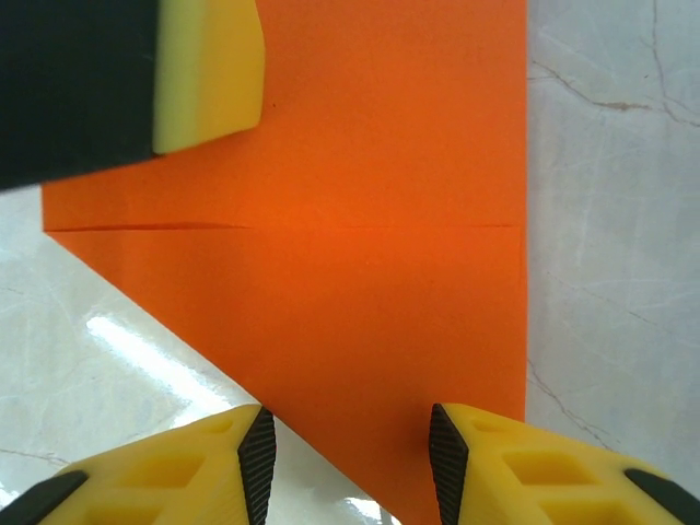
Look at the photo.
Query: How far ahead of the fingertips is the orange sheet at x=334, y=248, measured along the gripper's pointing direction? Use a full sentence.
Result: The approach depth from the fingertips to the orange sheet at x=334, y=248 is about 3.0 centimetres.
